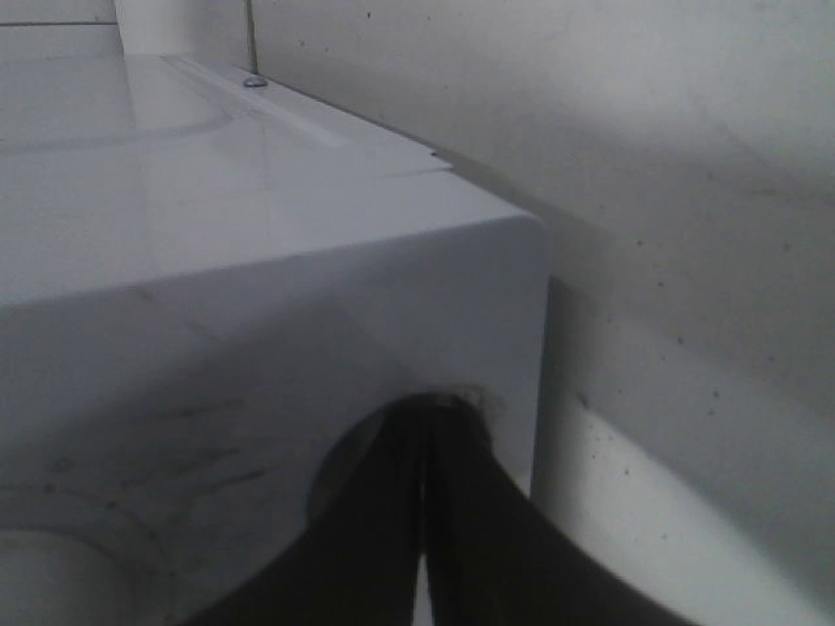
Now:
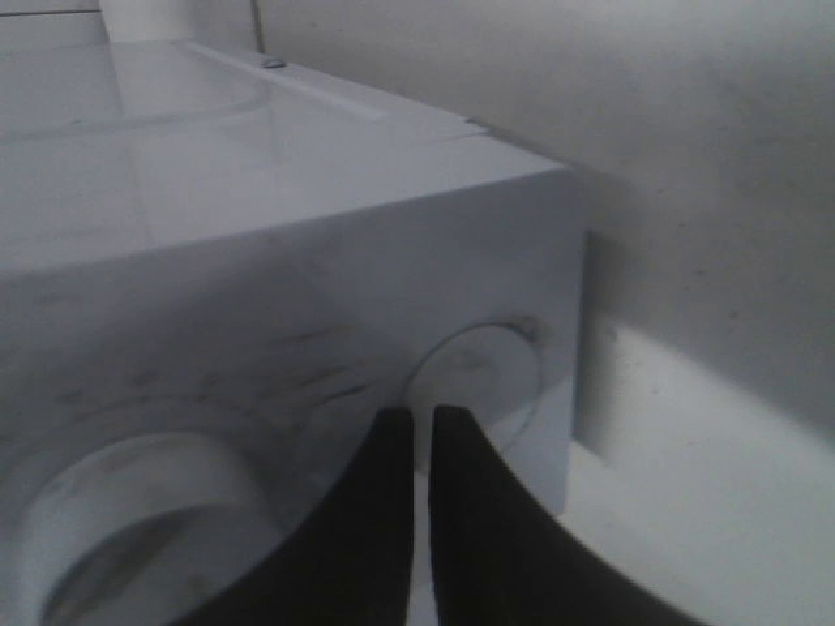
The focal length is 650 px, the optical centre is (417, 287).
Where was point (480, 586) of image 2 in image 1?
on the gripper
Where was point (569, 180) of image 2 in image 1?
[528, 229]
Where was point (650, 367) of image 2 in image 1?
[626, 445]
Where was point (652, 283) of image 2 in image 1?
[630, 349]
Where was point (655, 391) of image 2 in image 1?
[632, 474]
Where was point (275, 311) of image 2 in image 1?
[144, 382]
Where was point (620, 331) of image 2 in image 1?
[590, 400]
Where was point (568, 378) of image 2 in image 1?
[528, 455]
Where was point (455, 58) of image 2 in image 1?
[430, 81]
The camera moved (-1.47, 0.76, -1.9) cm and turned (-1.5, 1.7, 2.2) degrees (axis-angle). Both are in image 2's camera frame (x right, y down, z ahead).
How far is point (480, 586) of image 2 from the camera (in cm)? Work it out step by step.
Same point in image 1: it moves with the camera, so can't triangulate
Estimated depth: about 6.7 cm
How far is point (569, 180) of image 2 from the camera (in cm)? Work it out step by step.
Same point in image 1: (528, 229)
Lens distortion: small
With the camera's turn undone = (528, 229) rotated by (1.5, -1.7, -2.2) degrees = (506, 208)
Disparity in x = 506 - 569 = -63 px
Pixels from centre = 506 - 417 = 89 px
Depth = (focal length * move right - pixels from centre * move ahead) / disparity = (650 * (-1.47) - 89 * (-1.9)) / (-63) = (-955.5 - (-169.1)) / (-63) = -786.4 / (-63) = 12.5 cm
